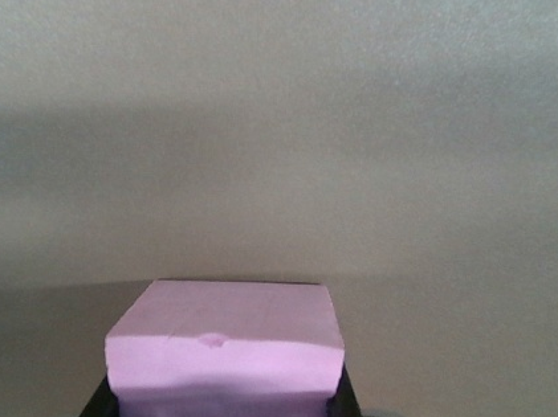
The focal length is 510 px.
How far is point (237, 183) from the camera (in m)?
0.178
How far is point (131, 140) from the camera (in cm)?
17.4
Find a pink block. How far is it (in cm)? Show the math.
Pixel: (223, 370)
Edges: (117, 394), (332, 394)
Apparent size = 332 − 117 = 215 px
True size ≈ 5.3 cm
Distance = focal length × true size / apparent size = 510 × 5.3 / 215 = 12.6 cm
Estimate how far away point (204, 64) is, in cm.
16.8
